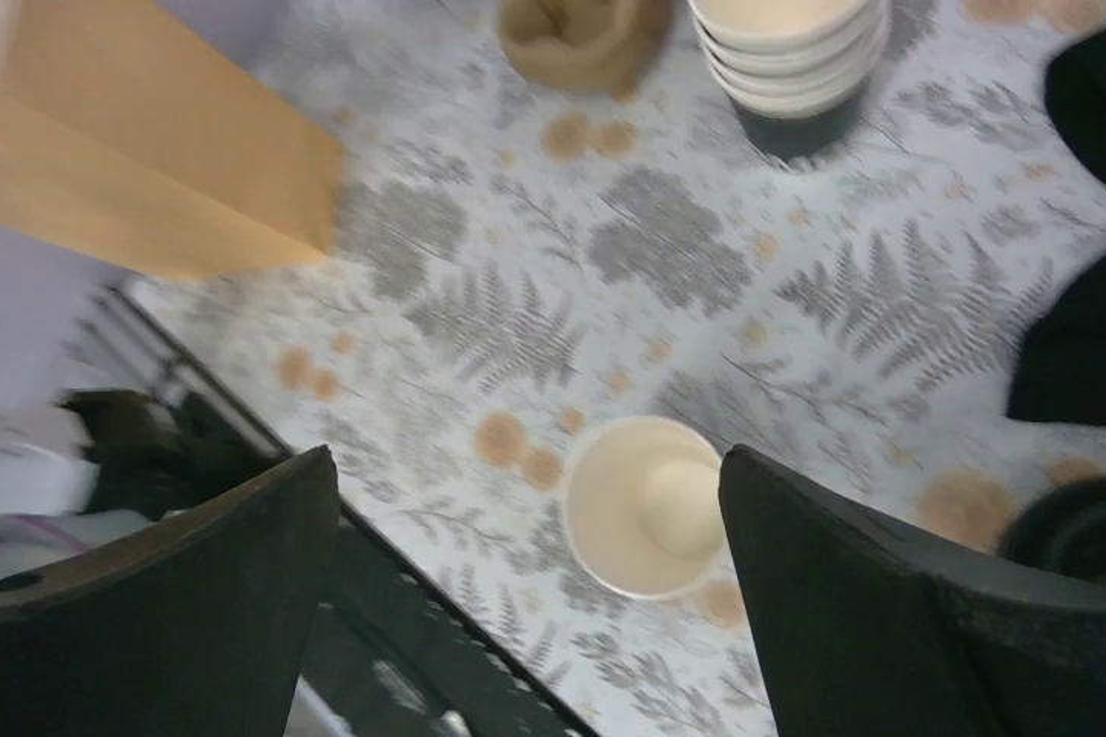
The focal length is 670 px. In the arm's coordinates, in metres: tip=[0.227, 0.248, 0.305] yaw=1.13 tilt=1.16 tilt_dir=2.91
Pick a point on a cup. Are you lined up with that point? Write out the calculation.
Cup: at (641, 482)
Spot straight below the gripper: (740, 505)
Offset right in the image ≈ -0.060 m
Offset up in the image ≈ 0.016 m
Image right, in the arm's axes = (cos(yaw), sin(yaw)) = (cos(1.13), sin(1.13)) = (0.427, 0.904)
Image up, in the arm's axes = (-sin(yaw), cos(yaw)) = (-0.904, 0.427)
Move = offset right · image right + offset up · image up = -0.060 · (0.427, 0.904) + 0.016 · (-0.904, 0.427) = (-0.040, -0.047) m
Target = tip + move = (0.227, 0.248) + (-0.040, -0.047) = (0.187, 0.201) m
Length of the move = √((-0.040)² + (-0.047)²) = 0.062 m
Lined up (within 0.02 m)? 0.062 ≥ 0.02, so no
